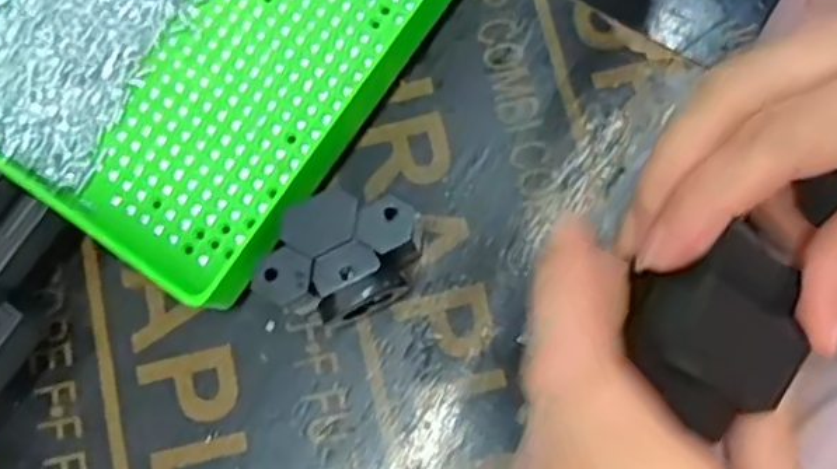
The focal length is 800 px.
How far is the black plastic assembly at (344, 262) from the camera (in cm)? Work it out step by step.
Edges: (264, 257), (416, 256)
Physical span ≈ 5.4 cm
Span in the image = sqrt((416 - 264)^2 + (257 - 256)^2) = 152 px
Distance = focal length * physical span / span in the image = 800 * 5.4 / 152 = 28.4 cm
